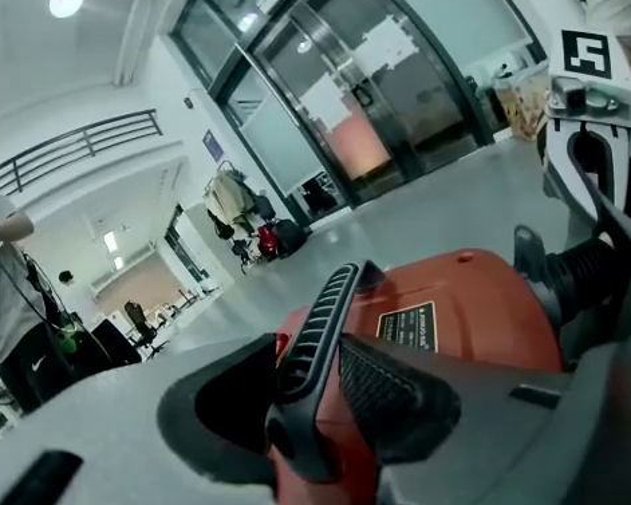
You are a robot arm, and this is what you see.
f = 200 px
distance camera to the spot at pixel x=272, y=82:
2.0 metres
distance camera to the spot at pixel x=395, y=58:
1.4 metres
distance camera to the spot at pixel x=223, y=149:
2.6 metres
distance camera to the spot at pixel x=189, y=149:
3.0 metres
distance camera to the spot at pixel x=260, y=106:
2.3 metres
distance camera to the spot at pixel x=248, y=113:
2.5 metres
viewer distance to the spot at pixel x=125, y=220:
3.7 metres
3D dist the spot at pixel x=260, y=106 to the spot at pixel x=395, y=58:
1.8 metres
